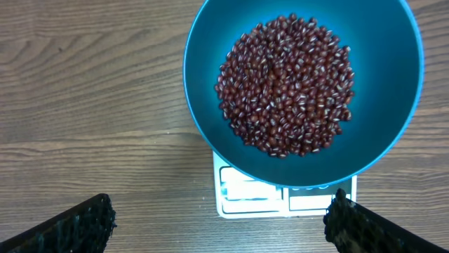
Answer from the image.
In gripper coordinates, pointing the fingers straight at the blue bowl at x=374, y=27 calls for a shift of 11.8 cm to the right and 6.4 cm up.
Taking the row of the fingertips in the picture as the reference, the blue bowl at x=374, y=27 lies above it.
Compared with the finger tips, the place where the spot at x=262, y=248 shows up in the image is lower.
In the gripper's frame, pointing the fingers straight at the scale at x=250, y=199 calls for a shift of 2.8 cm to the right and 11.1 cm down.
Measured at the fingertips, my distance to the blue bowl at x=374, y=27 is 18.3 cm.
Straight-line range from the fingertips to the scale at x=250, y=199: 16.7 cm.
